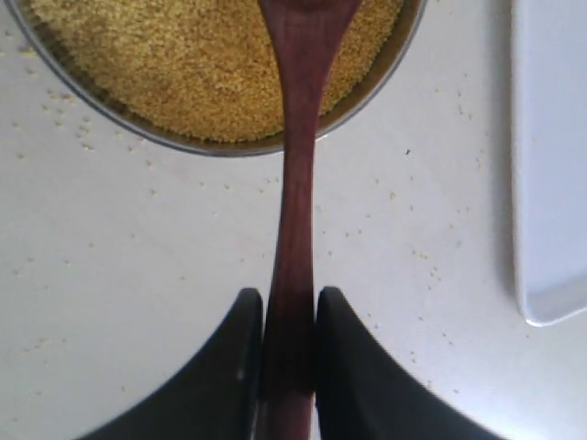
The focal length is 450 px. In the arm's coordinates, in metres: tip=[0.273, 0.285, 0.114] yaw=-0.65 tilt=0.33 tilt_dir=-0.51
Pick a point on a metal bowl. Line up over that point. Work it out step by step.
Metal bowl: pixel (43, 40)
Spot straight below the gripper: (210, 192)
Error right in the image ≈ -0.057 m
Error up in the image ≈ 0.070 m
Image right, in the arm's axes = (cos(yaw), sin(yaw)) = (cos(-0.65), sin(-0.65)) = (0.796, -0.605)
Image up, in the arm's axes = (-sin(yaw), cos(yaw)) = (0.605, 0.796)
Move = error right × image right + error up × image up = -0.057 × (0.796, -0.605) + 0.070 × (0.605, 0.796) = (-0.003, 0.090) m
Goal = tip + move = (0.273, 0.285) + (-0.003, 0.090) = (0.270, 0.375) m
Distance to move = √((-0.003)² + 0.090²) = 0.090 m
Lined up already (within 0.02 m)? 0.090 ≥ 0.02, so no
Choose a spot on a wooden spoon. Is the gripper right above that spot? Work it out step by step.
Wooden spoon: pixel (306, 27)
Spot straight below the gripper: (210, 192)
Error right in the image ≈ 0.005 m
Error up in the image ≈ 0.073 m
Image right, in the arm's axes = (cos(yaw), sin(yaw)) = (cos(-0.65), sin(-0.65)) = (0.796, -0.605)
Image up, in the arm's axes = (-sin(yaw), cos(yaw)) = (0.605, 0.796)
Move = error right × image right + error up × image up = 0.005 × (0.796, -0.605) + 0.073 × (0.605, 0.796) = (0.048, 0.055) m
Goal = tip + move = (0.273, 0.285) + (0.048, 0.055) = (0.321, 0.340) m
Distance to move = √(0.048² + 0.055²) = 0.073 m
Lined up (within 0.02 m)? 0.073 ≥ 0.02, so no
